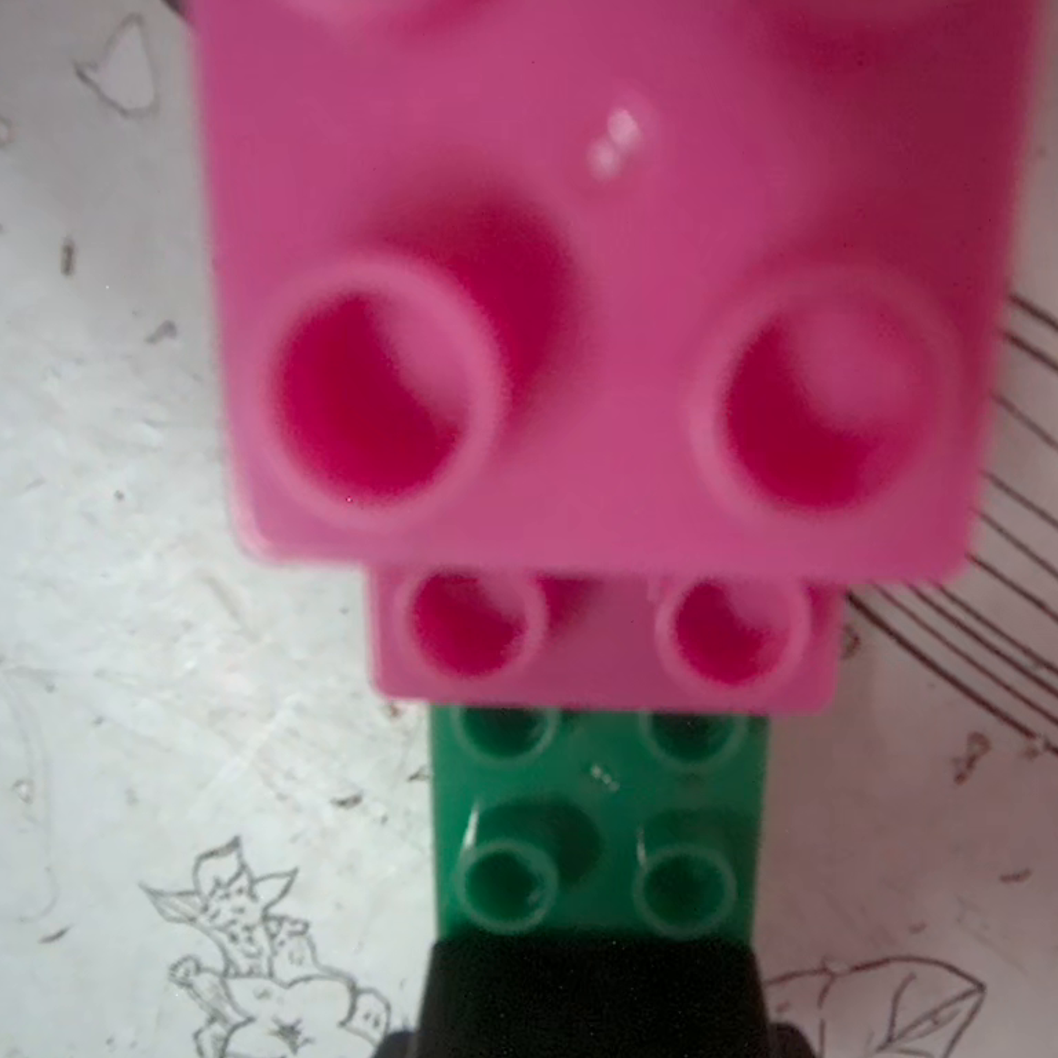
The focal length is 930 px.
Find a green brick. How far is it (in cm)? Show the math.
Pixel: (598, 810)
Edges: (434, 820), (758, 829)
Apparent span = sqrt((758 - 434)^2 + (829 - 820)^2) = 324 px
Physical span: about 3.0 cm
Depth = focal length * physical span / apparent span = 930 * 3.0 / 324 = 8.6 cm
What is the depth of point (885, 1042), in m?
0.118
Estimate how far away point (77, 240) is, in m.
0.093
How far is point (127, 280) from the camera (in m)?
0.094
